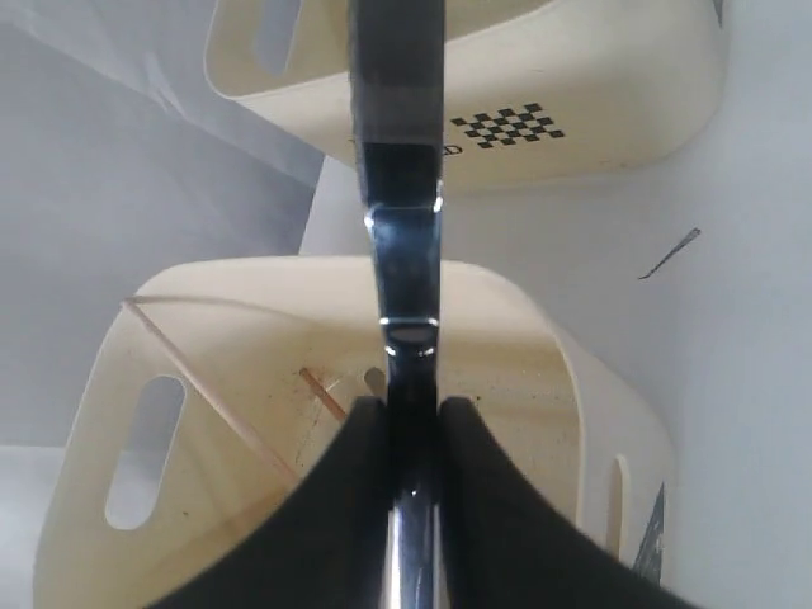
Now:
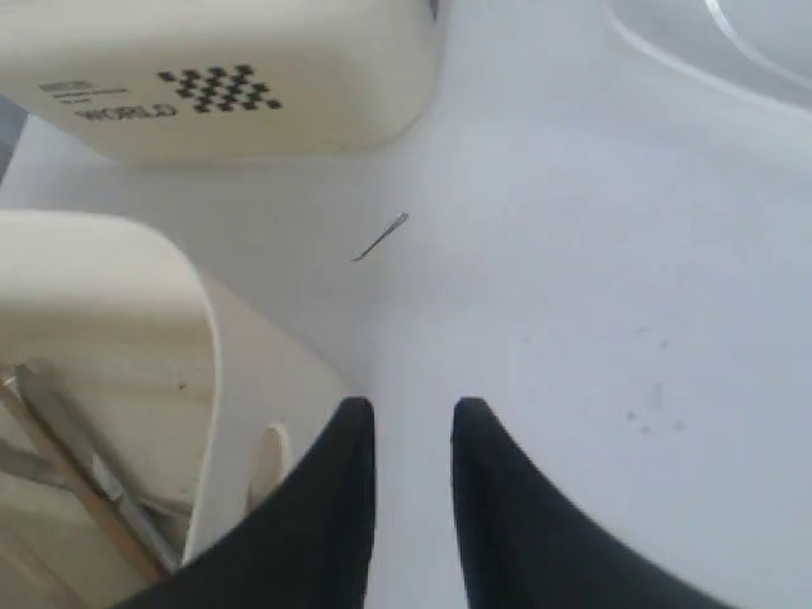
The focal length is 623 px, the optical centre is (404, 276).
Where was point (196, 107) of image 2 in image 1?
[480, 144]
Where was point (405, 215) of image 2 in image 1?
[696, 230]
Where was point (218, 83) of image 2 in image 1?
[506, 121]
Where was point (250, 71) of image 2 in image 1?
[538, 108]
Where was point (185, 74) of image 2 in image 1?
[476, 117]
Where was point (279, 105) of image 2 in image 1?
[562, 134]
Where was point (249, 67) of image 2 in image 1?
[536, 105]
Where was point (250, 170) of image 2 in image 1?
[523, 194]
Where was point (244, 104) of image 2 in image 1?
[526, 137]
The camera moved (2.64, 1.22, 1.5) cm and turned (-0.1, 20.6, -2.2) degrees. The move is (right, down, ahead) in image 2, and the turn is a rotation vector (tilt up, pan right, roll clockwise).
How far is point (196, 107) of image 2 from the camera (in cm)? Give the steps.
Match in image 1: (480, 144)
Lens distortion: small
With the camera's turn undone = (480, 144) rotated by (0.1, -20.6, 2.2) degrees = (258, 139)
Parallax in x = 258 − 196 = 62 px
Pixels from centre = 258 − 404 = -146 px
Depth = (focal length × move right − pixels from centre × move ahead) / parallax = (623 × 2.64 − (-146) × 1.5) / 62 = (1644.72 − (-219)) / 62 = 1863.72 / 62 = 30.1 cm
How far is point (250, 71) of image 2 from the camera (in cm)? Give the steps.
Match in image 1: (538, 108)
Lens distortion: small
With the camera's turn undone = (538, 108) rotated by (0.1, -20.6, 2.2) degrees = (318, 110)
Parallax in x = 318 − 250 = 68 px
Pixels from centre = 318 − 404 = -86 px
Depth = (focal length × move right − pixels from centre × move ahead) / parallax = (623 × 2.64 − (-86) × 1.5) / 68 = (1644.72 − (-129)) / 68 = 1773.72 / 68 = 26.1 cm
